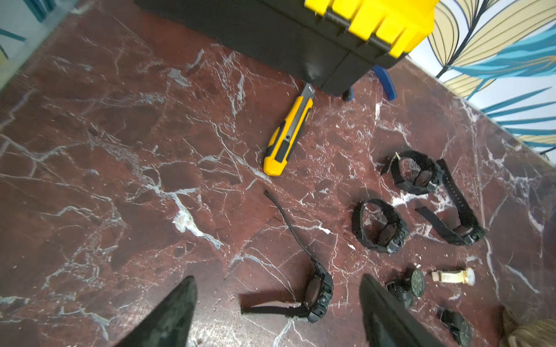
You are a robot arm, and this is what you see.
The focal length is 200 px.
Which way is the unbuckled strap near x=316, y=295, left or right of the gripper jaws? right
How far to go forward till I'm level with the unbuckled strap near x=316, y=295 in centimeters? 9
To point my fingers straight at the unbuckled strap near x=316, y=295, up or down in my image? down
